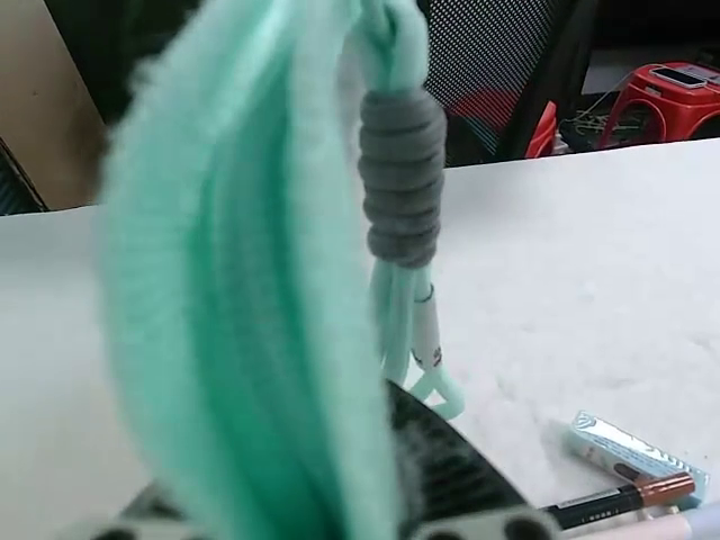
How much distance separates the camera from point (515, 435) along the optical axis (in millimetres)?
259

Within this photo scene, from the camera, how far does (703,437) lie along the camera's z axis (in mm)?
254

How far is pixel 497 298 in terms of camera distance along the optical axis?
0.337 meters

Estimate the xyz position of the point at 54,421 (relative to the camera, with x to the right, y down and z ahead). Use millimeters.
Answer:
(-168, 82, 278)

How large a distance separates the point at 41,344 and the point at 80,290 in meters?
0.051

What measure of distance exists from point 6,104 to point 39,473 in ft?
3.240

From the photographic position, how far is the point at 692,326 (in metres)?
0.311

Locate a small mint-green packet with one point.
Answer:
(630, 449)

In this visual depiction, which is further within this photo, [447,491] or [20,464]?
[20,464]

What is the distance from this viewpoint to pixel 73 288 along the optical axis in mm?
364

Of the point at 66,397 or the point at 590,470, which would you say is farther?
the point at 66,397

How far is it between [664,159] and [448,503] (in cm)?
46.7

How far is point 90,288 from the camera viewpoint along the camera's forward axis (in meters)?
0.363

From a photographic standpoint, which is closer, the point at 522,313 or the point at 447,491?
the point at 447,491

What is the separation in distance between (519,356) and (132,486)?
0.217 m

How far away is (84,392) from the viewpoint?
0.293 metres

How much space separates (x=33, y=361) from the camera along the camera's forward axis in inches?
12.29

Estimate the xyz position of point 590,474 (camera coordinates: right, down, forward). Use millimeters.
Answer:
(108, 96, 241)
